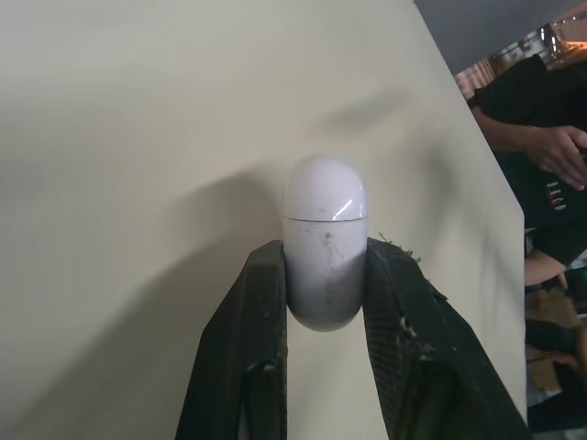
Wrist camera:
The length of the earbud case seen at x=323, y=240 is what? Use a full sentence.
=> In the real world, the longest dimension of the earbud case seen at x=323, y=240 is about 0.041 metres.
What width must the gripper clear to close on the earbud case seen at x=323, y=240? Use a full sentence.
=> Side to side, the width of the earbud case seen at x=323, y=240 is about 0.019 metres.
